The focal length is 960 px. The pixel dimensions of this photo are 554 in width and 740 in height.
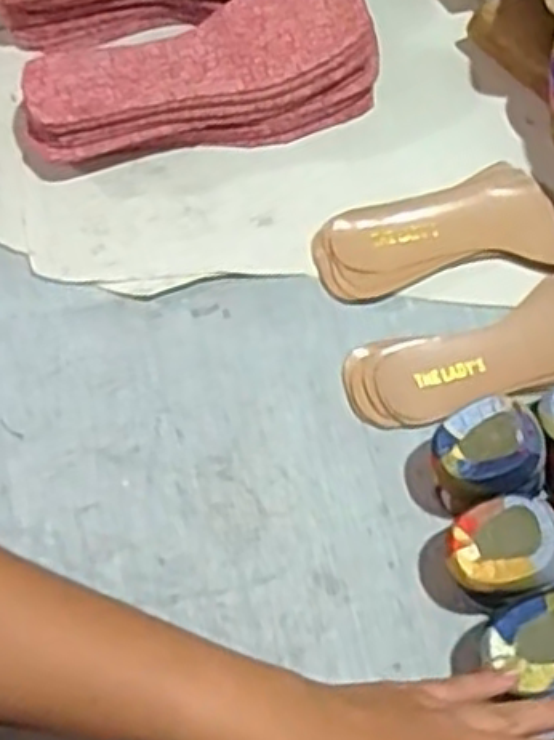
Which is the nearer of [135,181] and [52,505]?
[52,505]

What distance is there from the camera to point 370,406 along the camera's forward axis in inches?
23.81

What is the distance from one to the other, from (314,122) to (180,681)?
1.348ft

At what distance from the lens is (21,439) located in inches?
23.62

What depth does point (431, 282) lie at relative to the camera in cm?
63.9

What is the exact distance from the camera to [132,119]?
0.632 meters

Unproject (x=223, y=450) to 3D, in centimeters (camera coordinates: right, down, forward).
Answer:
(-3.2, 4.7, 59.7)

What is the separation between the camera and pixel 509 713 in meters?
0.464

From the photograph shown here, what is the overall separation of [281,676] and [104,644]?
76mm

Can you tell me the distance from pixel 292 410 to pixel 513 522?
0.158m

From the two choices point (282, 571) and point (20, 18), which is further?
point (20, 18)

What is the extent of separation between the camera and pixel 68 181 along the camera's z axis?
0.668 metres

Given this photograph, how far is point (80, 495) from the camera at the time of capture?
586 mm

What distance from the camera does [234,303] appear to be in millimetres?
631

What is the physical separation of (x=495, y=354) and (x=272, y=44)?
257mm

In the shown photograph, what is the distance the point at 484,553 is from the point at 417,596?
6.6 cm

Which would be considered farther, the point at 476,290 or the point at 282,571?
the point at 476,290

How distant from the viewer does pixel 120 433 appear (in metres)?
0.602

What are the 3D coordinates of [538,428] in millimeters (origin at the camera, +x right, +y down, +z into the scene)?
(141, 31, 522)

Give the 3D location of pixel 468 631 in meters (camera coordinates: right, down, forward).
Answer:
(0.107, 0.144, 0.554)

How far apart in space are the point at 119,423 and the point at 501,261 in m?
0.269
